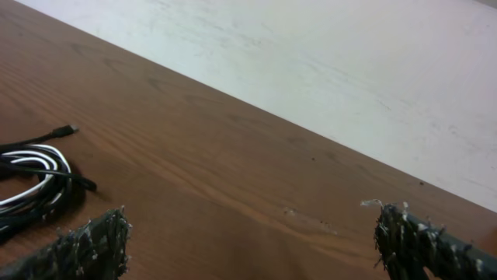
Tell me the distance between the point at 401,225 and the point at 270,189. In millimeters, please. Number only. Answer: 306
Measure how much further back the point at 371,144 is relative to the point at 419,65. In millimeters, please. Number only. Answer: 86
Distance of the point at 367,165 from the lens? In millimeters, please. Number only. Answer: 568
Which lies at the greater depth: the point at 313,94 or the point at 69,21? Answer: point at 69,21
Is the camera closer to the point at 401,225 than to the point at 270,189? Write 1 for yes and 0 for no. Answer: 1
